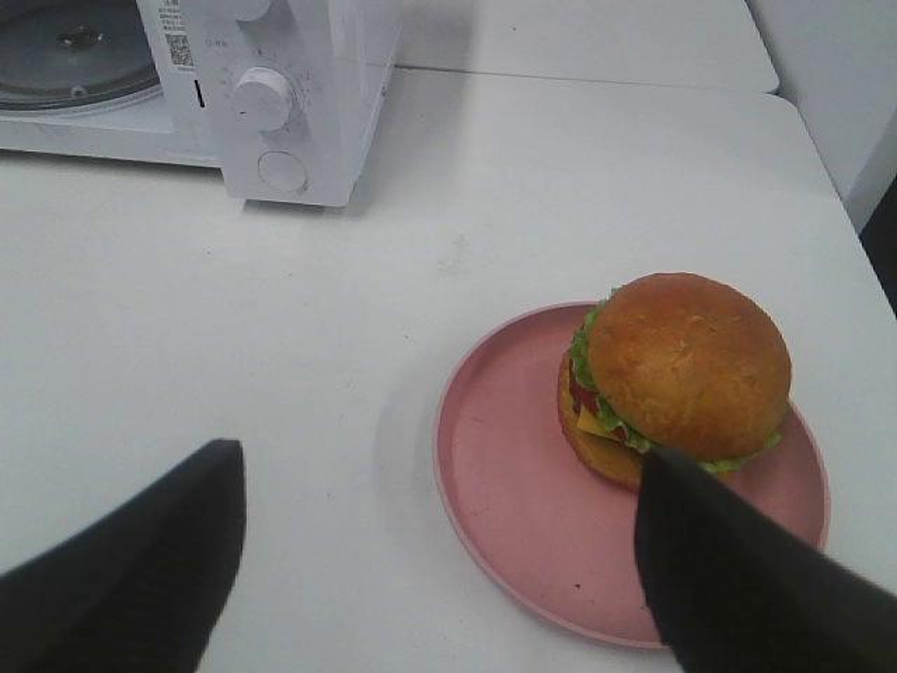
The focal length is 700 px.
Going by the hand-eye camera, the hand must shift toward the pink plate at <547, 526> down.
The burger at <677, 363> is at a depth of 0.331 m.
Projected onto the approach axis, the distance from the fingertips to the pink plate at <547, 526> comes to 0.202 m.
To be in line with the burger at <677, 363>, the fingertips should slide 0.112 m right.
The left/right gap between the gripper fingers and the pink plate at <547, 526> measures 0.056 m right.
